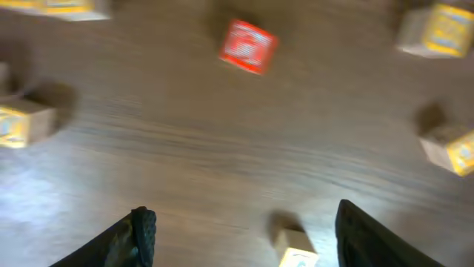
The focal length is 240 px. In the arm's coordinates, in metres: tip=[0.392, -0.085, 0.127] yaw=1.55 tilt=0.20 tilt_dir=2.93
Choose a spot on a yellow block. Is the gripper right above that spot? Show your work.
Yellow block: pixel (448, 33)
Where the gripper would land: (231, 132)
Gap right in the image ≈ 0.169 m
Gap up in the image ≈ 0.086 m
Image right, in the arm's axes = (cos(yaw), sin(yaw)) = (cos(1.55), sin(1.55)) = (0.021, 1.000)
Image up, in the arm's axes = (-sin(yaw), cos(yaw)) = (-1.000, 0.021)
Move = gap right × image right + gap up × image up = 0.169 × (0.021, 1.000) + 0.086 × (-1.000, 0.021) = (-0.082, 0.171) m
Goal = tip + move = (0.392, -0.085) + (-0.082, 0.171) = (0.310, 0.086) m
Distance to move = √((-0.082)² + 0.171²) = 0.190 m
Lined up (within 0.02 m)? 0.190 ≥ 0.02, so no
